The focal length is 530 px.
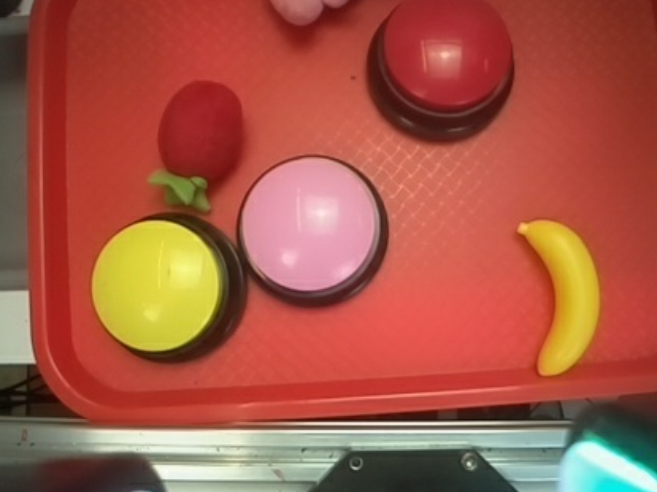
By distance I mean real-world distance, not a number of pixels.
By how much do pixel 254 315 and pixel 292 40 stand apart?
16.7 centimetres

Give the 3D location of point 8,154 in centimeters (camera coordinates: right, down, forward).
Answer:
(-19.8, -5.7, 33.4)

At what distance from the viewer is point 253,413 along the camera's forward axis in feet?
0.93

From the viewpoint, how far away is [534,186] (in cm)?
30.4

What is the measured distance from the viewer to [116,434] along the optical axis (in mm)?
290

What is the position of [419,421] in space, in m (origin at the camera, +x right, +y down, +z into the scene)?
(0.050, 0.097, 0.282)

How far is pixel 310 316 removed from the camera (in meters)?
0.30

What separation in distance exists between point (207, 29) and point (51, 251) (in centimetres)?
16.2

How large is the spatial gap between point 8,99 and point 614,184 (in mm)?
378

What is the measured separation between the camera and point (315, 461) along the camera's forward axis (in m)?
0.28

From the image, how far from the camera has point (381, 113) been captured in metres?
0.32

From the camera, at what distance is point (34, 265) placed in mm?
304

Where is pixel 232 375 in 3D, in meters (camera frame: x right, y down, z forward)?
(-0.055, 0.073, 0.296)

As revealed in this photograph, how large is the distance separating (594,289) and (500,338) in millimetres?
58

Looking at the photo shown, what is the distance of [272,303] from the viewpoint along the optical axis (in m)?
0.30

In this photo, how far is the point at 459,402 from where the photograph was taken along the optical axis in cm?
27.8

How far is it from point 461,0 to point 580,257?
15.3 centimetres

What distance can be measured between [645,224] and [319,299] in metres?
0.20
